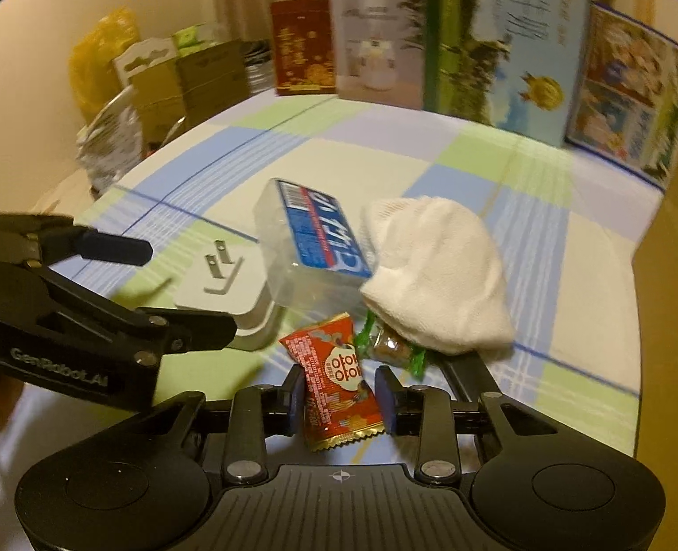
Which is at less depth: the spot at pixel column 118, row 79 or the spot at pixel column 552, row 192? spot at pixel column 552, row 192
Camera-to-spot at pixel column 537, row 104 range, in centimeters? 32.8
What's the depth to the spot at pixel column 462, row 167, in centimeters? 30.8
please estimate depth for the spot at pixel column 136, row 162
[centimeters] 89.7
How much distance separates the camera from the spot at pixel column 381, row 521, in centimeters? 4.2
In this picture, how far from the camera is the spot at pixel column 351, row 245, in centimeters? 19.4
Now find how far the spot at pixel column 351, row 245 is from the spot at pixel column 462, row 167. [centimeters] 18.8
